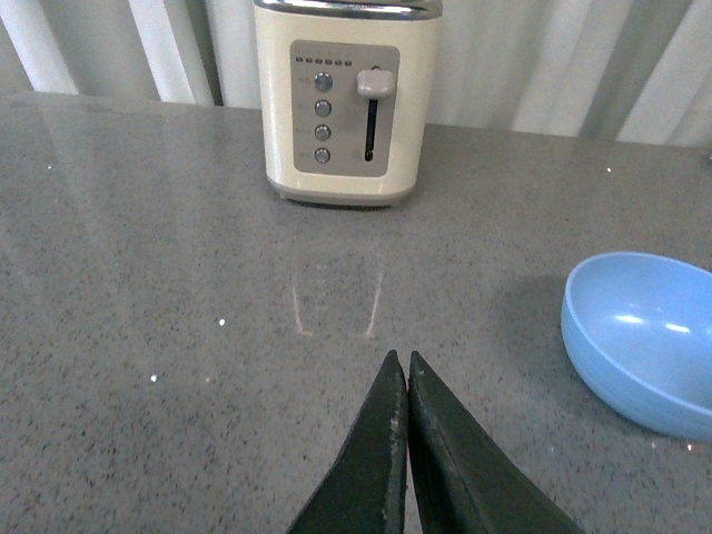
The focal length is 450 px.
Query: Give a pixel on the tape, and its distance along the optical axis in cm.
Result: No tape in this image.
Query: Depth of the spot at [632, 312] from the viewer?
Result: 32.6 centimetres.
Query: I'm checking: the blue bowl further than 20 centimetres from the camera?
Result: Yes.
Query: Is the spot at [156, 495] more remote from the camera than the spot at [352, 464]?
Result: Yes.
